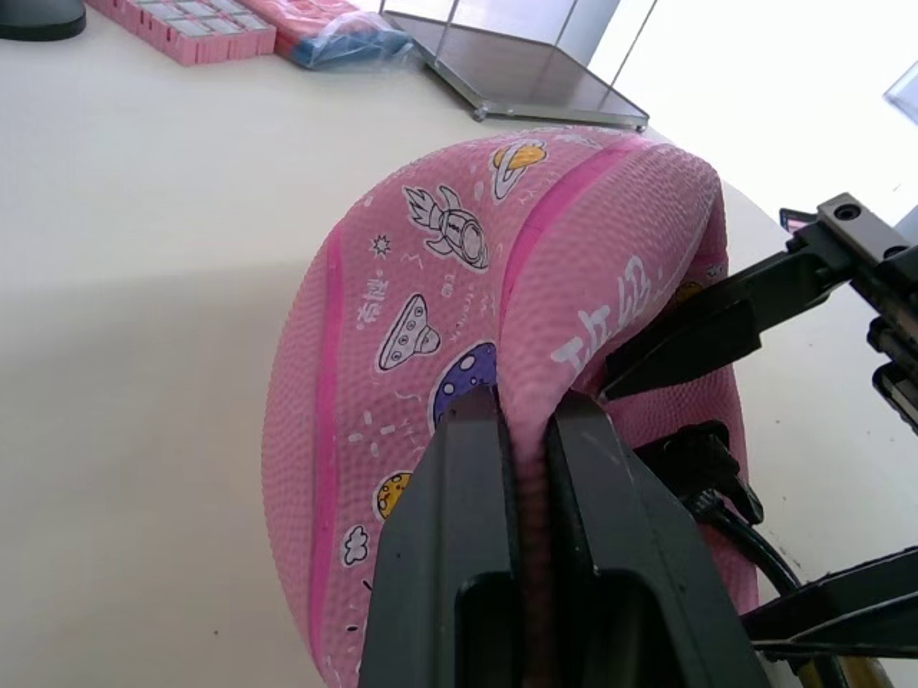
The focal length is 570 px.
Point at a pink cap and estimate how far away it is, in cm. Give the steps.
Position in the image: (475, 344)
Edges: (305, 640), (596, 129)
Size in pixels = sqrt((596 - 305)**2 + (640 - 129)**2) = 588 px
Actual size ~ 12.4 cm
Distance = focal length * actual size / size in pixels = 570 * 12.4 / 588 = 12.0 cm
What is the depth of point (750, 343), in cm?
17.3
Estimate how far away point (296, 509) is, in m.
0.129
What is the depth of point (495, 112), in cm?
51.3
